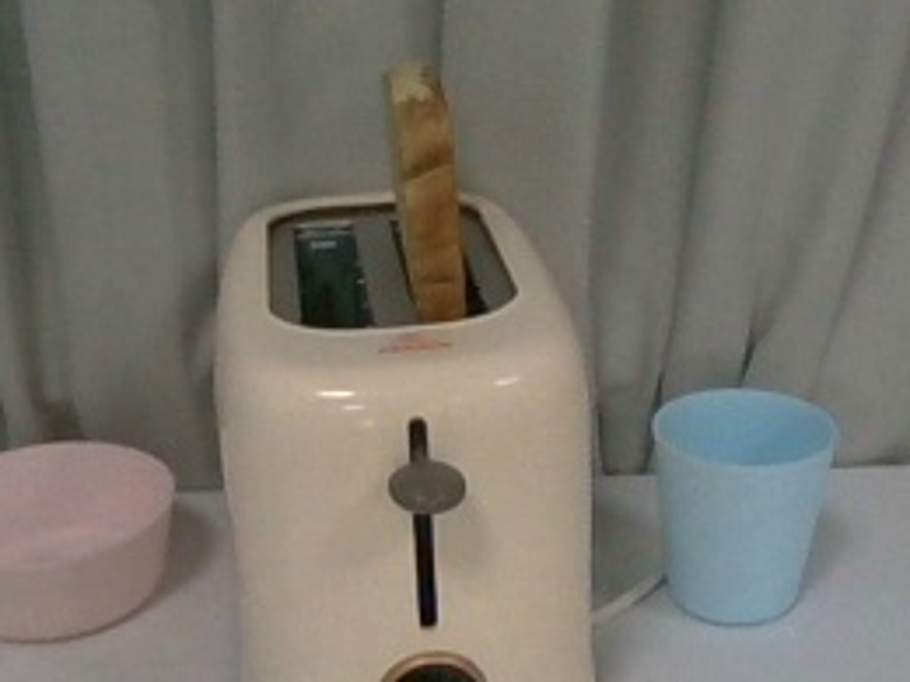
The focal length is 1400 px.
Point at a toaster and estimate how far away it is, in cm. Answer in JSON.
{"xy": [407, 456], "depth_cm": 45.0}
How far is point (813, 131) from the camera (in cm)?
60.3
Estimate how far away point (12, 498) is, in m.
0.663
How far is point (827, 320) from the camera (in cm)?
65.5
